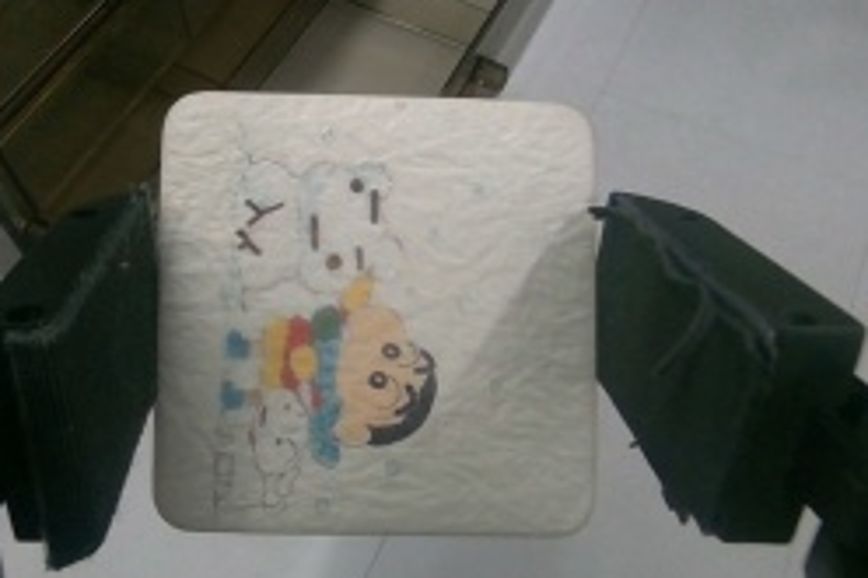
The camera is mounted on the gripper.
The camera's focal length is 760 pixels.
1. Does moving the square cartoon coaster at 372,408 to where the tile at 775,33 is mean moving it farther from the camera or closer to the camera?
farther
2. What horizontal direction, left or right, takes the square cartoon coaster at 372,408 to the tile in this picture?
right
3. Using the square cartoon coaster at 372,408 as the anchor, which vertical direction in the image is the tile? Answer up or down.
up
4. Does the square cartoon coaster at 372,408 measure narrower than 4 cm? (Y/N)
N
